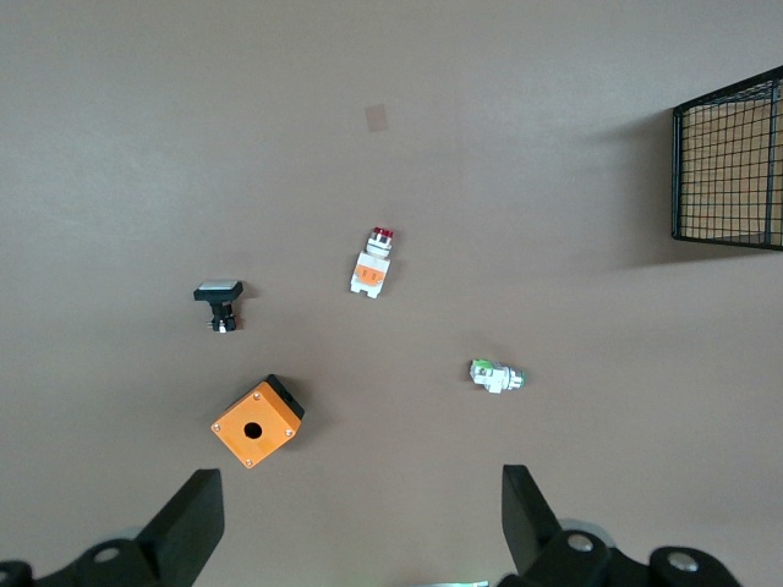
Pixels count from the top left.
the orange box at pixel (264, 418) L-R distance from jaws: 145 millimeters left
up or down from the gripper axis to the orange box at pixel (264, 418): down
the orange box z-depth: 561 millimeters
